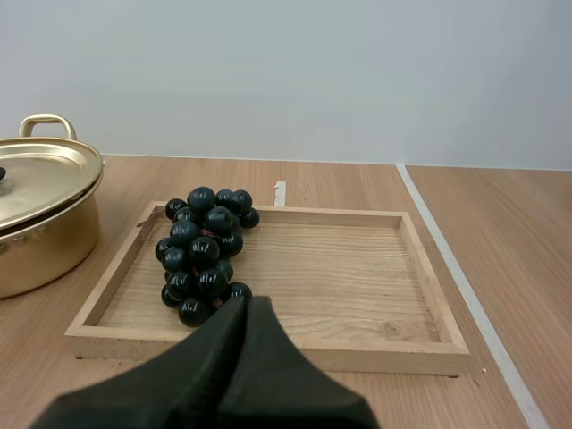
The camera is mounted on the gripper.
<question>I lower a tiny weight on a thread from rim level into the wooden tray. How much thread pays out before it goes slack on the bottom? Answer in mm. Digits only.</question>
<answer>16</answer>
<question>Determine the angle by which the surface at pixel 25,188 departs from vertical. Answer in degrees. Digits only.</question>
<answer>83</answer>
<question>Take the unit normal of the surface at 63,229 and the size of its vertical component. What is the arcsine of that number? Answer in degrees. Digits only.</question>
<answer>17</answer>
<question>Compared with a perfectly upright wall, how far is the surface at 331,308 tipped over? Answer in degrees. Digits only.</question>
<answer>89</answer>
